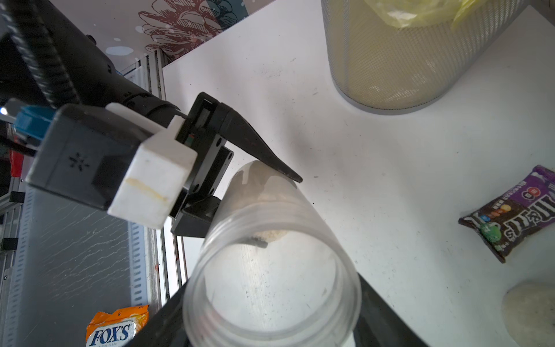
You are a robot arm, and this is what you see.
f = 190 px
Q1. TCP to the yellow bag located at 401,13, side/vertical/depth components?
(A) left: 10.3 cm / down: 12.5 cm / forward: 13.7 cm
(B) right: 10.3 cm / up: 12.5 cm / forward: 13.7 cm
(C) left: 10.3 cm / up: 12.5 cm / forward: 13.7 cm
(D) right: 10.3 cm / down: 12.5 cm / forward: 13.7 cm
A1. (B) right: 10.3 cm / up: 12.5 cm / forward: 13.7 cm

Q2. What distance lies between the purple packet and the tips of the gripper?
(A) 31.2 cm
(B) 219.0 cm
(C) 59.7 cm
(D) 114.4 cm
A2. (A) 31.2 cm

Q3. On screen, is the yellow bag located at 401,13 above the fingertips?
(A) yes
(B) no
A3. (A) yes

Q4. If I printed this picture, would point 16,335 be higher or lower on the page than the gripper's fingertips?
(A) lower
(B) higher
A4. (A) lower

